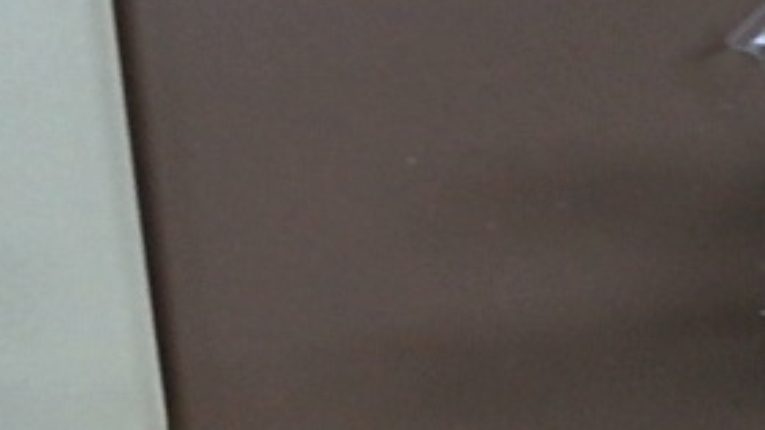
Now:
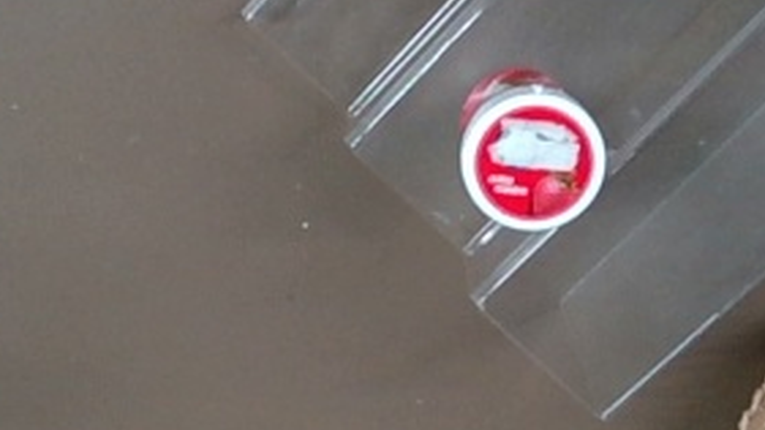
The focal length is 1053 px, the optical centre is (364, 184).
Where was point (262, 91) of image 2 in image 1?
[737, 145]
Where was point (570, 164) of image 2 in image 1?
out of view
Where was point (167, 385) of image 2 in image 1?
out of view
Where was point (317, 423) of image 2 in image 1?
out of view
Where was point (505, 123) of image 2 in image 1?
out of view
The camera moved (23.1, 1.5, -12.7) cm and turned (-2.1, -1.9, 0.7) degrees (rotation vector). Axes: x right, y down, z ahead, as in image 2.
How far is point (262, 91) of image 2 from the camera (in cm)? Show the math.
Match in image 1: (737, 145)
Lens distortion: small
With the camera's turn undone = (737, 145) rotated by (2.1, 1.9, -0.7) degrees = (777, 101)
Shift in x = 777 − 262 = 515 px
Pixels from centre = 777 − 364 = 413 px
Depth = (focal length × move right − pixels from centre × move ahead) ÷ shift = (1053 × 23.1 − 413 × (-12.7)) ÷ 515 = (24324.3 − (-5245.1)) ÷ 515 = 29569.4 ÷ 515 = 57.4 cm
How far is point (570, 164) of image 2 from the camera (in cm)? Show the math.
Match in image 1: out of view, so can't triangulate
Estimated depth ≈ 40.0 cm
